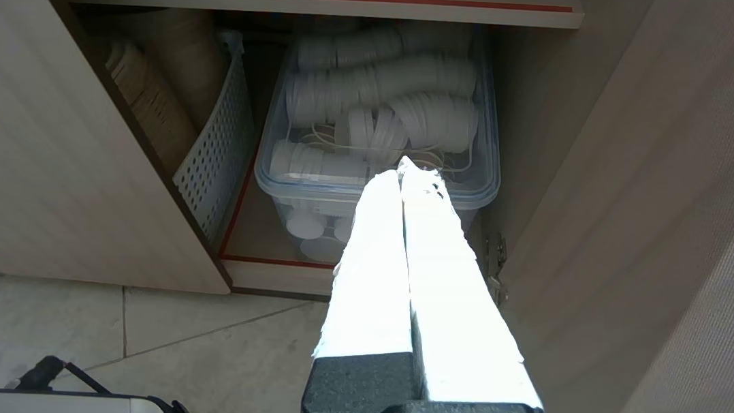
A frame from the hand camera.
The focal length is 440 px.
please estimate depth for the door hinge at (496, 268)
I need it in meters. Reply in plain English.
The distance between the lens and the door hinge at (496, 268) is 0.614m.
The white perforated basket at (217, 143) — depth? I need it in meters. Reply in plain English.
The camera is separated from the white perforated basket at (217, 143) by 0.663m.
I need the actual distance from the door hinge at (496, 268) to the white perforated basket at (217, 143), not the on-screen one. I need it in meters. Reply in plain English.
Straight-line distance, the door hinge at (496, 268) to the white perforated basket at (217, 143): 0.449m.
